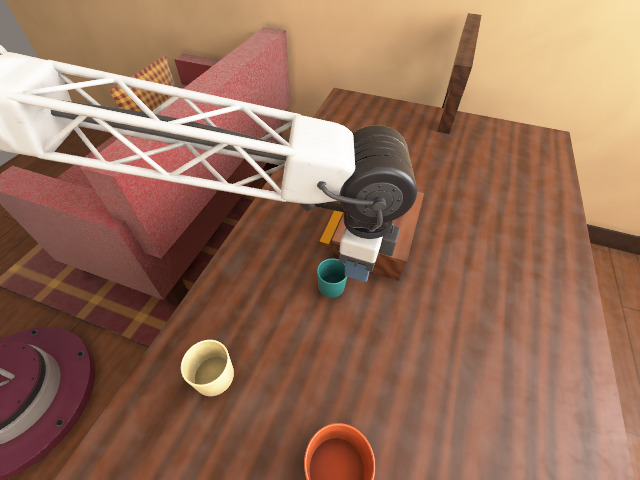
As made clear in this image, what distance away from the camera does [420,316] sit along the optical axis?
723 mm

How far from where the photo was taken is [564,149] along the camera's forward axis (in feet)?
3.658

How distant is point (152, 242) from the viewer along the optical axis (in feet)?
3.777

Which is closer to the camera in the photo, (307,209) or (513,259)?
(307,209)

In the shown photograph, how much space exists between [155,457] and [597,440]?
0.738m

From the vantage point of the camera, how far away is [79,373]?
1.352 m

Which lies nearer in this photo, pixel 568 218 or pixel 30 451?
pixel 568 218

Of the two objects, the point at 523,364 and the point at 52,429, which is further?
the point at 52,429

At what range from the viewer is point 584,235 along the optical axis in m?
0.876

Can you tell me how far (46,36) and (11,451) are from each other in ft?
7.771

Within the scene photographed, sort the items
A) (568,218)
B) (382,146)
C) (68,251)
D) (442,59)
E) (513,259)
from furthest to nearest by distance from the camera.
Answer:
1. (442,59)
2. (68,251)
3. (568,218)
4. (513,259)
5. (382,146)

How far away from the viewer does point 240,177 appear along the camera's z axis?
5.755 feet

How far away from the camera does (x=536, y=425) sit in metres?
0.592

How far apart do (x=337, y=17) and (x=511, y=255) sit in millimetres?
1295

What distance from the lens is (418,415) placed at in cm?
60.0

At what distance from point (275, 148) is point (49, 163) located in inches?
102.85

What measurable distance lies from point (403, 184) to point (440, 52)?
1394mm

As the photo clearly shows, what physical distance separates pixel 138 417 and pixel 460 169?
39.88 inches

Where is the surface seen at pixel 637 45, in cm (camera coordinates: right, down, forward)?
(115.4, -70.7, 124.2)

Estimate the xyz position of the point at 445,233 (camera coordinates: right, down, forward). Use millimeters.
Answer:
(321, -17, 874)

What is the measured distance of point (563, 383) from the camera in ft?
2.094

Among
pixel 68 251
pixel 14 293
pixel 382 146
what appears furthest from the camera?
pixel 14 293

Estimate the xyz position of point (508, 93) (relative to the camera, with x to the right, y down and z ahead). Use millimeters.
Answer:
(828, -644, 1501)
